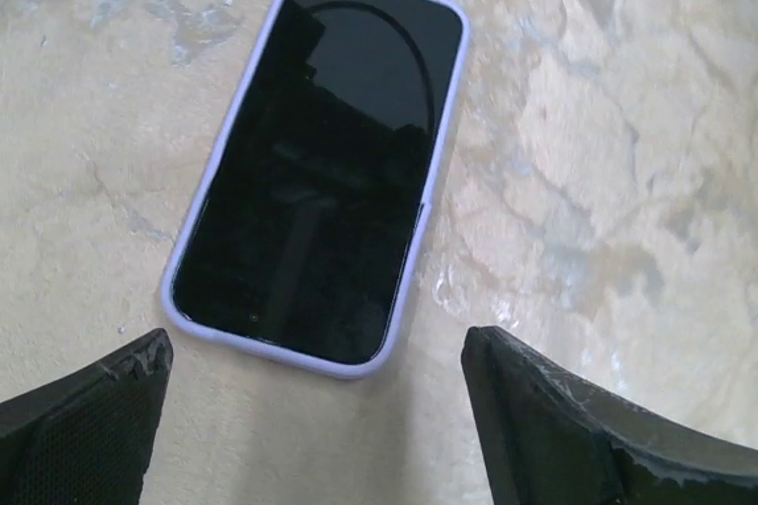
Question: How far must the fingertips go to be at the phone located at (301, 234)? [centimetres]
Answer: 5

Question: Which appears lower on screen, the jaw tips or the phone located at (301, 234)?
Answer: the jaw tips

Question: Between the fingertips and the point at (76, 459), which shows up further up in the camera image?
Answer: the fingertips

